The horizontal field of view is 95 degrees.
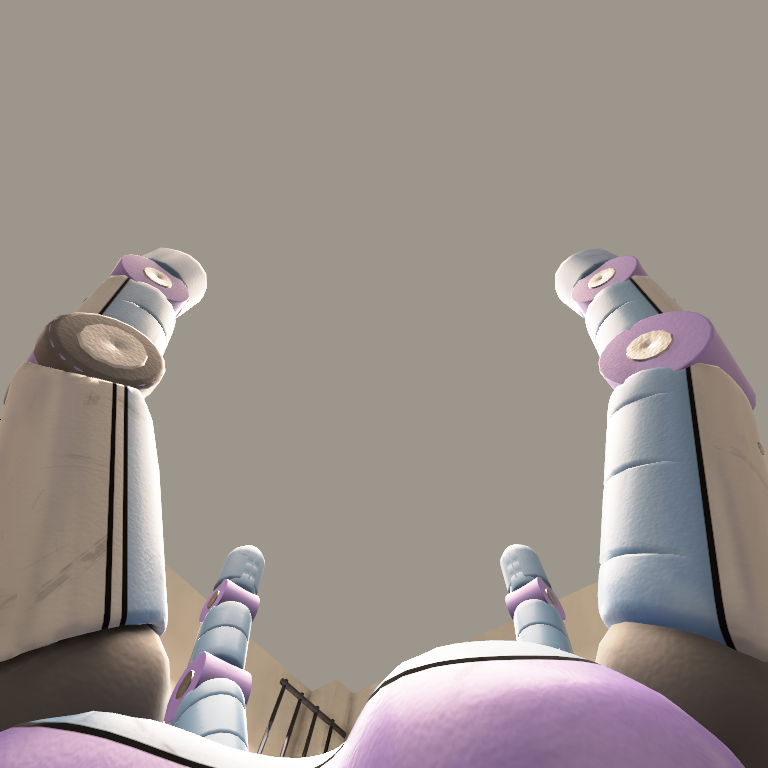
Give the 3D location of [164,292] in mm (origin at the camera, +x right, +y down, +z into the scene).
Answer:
(-66, -27, 105)

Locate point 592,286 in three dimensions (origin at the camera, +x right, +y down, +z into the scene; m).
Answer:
(0.065, -0.030, 0.108)

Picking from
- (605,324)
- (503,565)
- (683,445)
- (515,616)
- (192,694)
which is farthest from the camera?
(503,565)

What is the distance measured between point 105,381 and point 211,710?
0.381 ft

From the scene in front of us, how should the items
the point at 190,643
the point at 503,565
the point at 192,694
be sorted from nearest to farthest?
the point at 192,694 → the point at 503,565 → the point at 190,643

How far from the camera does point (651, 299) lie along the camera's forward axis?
8.7 cm

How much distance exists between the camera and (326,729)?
79.59 inches

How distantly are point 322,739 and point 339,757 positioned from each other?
2.792 metres

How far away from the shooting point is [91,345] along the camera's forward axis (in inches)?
2.78

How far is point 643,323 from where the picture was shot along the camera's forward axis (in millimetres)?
82

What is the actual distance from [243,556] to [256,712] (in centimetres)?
267.3

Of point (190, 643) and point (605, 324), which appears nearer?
point (605, 324)

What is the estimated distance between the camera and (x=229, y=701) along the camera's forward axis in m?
0.119

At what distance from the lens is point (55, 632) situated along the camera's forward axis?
0.041 m

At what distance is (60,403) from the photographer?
2.38 inches

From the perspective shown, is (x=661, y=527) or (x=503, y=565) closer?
(x=661, y=527)

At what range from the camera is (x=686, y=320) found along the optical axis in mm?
73

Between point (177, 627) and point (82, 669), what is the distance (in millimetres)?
2651

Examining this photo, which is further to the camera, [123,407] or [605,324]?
[605,324]

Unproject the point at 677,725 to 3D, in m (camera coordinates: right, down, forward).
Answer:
(0.020, 0.024, 0.024)

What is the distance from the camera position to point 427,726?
2.4 cm

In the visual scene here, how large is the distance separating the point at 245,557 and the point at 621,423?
193 millimetres

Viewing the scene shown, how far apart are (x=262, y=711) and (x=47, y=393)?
9.362 ft
